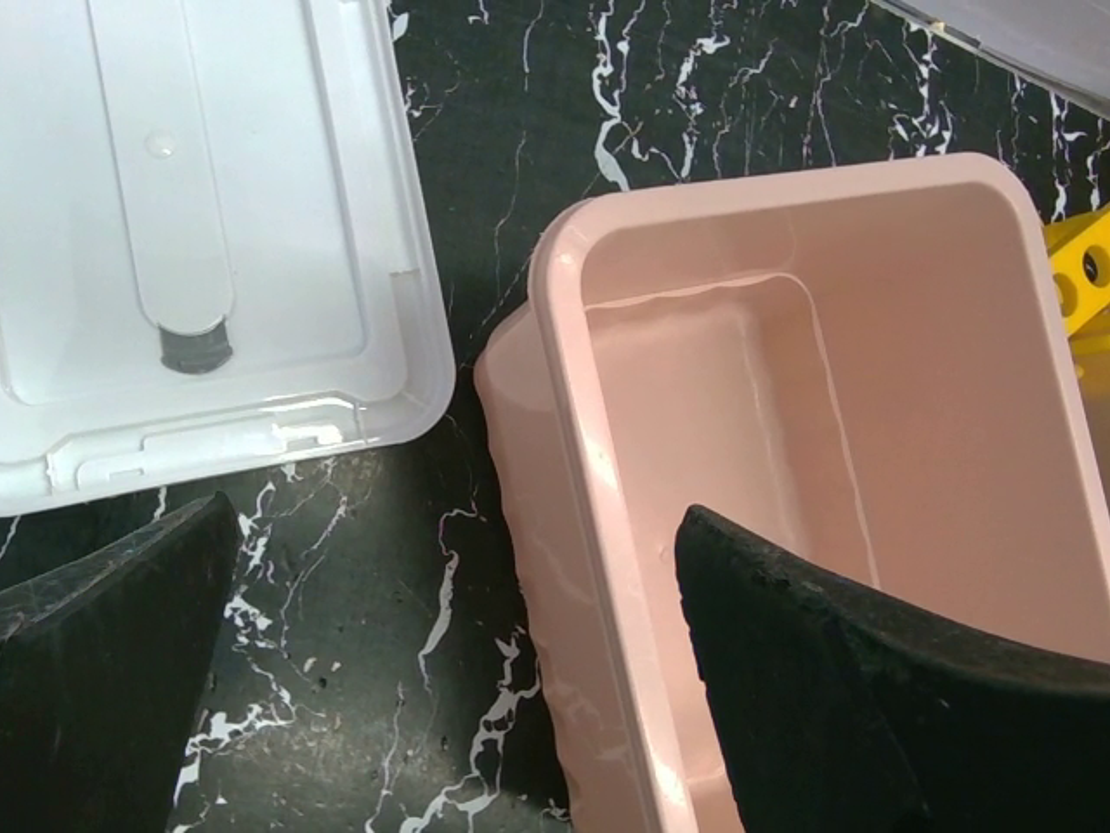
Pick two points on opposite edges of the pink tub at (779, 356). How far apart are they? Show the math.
Physical size ≈ 22.5 cm
Edge pixels: (516, 548), (1083, 421)
Apparent size = √((1083 - 516)² + (548 - 421)²) = 581 px
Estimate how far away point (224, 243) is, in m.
0.329
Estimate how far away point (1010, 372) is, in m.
0.296
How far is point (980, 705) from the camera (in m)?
0.061
